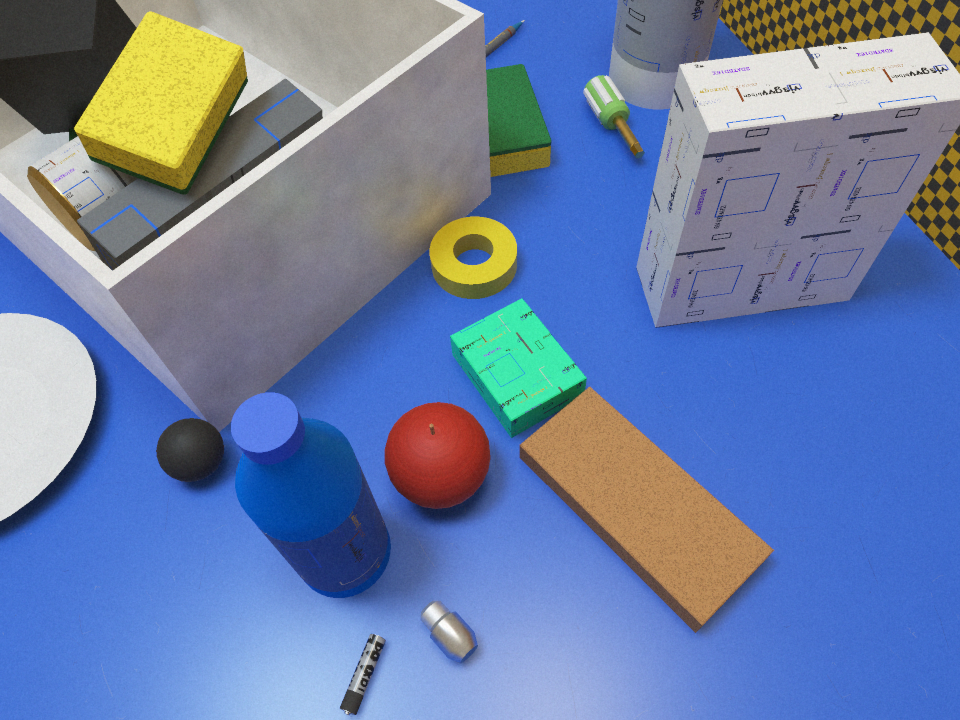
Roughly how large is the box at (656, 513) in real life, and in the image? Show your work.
True span ≈ 15.5 cm
Edges: (556, 414), (734, 590)
Apparent span = √((734 − 556)² + (590 − 414)²) = 250 px
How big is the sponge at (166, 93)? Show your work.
True span ≈ 11.4 cm
Edges: (124, 172), (200, 31)
Apparent span = √((200 − 124)² + (172 − 31)²) = 160 px
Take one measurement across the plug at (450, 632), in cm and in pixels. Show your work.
True span ≈ 3.7 cm
Edges: (427, 606), (470, 655)
Apparent span = √((470 − 427)² + (655 − 606)²) = 65 px
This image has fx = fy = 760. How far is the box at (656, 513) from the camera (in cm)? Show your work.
Depth = focal length × true span ÷ apparent span = 760 × 15.5 ÷ 250 = 47.1 cm
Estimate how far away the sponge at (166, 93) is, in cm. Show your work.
Depth = focal length × true span ÷ apparent span = 760 × 11.4 ÷ 160 = 54.1 cm
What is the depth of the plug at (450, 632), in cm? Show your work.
Depth = focal length × true span ÷ apparent span = 760 × 3.7 ÷ 65 = 43.3 cm
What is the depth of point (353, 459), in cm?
38.5
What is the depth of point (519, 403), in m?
0.512
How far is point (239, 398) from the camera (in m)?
0.537
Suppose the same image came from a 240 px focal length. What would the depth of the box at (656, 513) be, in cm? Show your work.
Depth = focal length × true span ÷ apparent span = 240 × 15.5 ÷ 250 = 14.9 cm
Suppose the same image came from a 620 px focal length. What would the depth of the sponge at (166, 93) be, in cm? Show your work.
Depth = focal length × true span ÷ apparent span = 620 × 11.4 ÷ 160 = 44.2 cm
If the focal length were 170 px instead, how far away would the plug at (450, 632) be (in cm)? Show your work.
Depth = focal length × true span ÷ apparent span = 170 × 3.7 ÷ 65 = 9.7 cm
